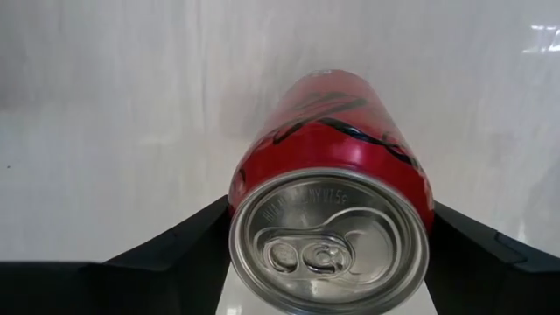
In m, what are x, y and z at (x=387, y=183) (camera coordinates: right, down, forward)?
(0.026, 0.006, 0.069)

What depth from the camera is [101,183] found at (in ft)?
0.648

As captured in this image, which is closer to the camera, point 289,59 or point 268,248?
point 268,248

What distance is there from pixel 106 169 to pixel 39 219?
6.8 cm

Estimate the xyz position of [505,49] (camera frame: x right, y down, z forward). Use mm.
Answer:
(140, -70, 177)

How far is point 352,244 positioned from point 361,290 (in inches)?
0.61

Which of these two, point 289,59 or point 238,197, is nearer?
point 238,197

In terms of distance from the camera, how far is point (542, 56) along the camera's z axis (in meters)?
0.178

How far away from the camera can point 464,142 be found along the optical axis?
0.194 meters

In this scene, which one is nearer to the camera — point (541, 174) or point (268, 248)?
point (268, 248)

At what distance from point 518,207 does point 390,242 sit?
0.202 metres

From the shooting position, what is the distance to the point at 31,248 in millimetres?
212

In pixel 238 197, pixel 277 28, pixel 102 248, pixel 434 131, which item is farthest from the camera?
pixel 102 248

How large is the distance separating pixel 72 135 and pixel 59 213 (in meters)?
0.062

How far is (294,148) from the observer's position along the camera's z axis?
0.238 feet

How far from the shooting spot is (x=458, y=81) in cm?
18.2

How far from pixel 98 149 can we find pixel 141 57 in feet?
0.228

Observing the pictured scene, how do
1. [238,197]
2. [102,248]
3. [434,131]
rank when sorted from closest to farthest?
[238,197], [434,131], [102,248]

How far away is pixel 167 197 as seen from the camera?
202 millimetres

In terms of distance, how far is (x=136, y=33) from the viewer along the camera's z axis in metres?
0.170

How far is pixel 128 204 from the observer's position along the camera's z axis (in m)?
0.203

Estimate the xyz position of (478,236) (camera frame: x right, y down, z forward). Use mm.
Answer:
(49, 19, 71)

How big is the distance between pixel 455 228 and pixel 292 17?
14.6cm
